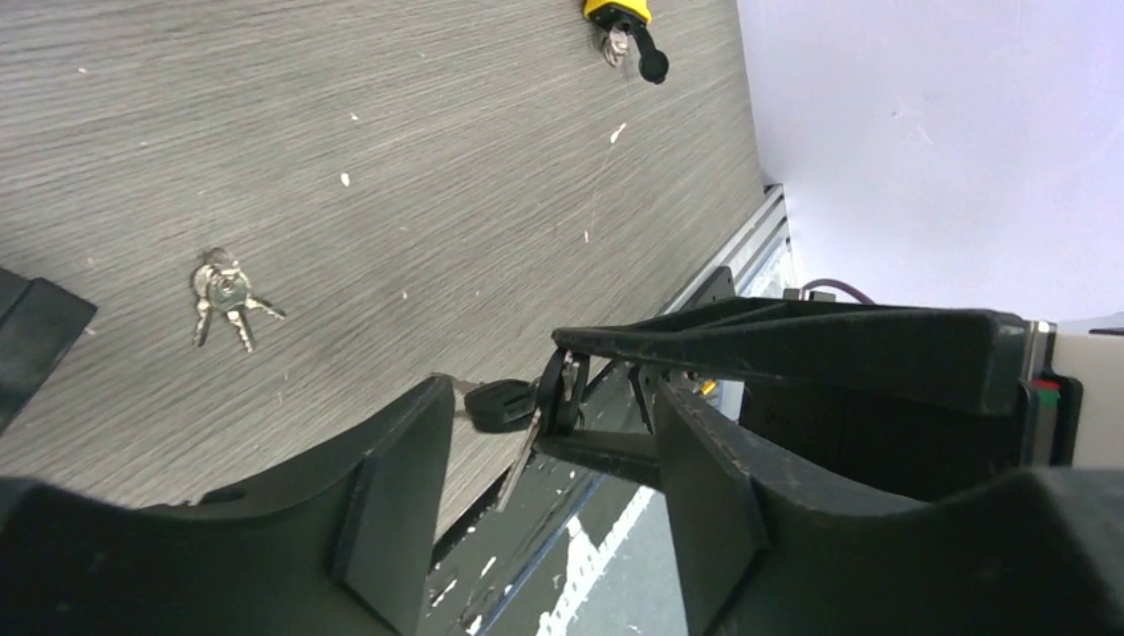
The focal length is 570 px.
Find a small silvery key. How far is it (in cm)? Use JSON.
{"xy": [224, 297], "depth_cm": 22.0}
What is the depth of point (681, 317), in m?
0.206
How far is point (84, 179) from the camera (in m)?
0.188
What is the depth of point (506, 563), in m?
0.353
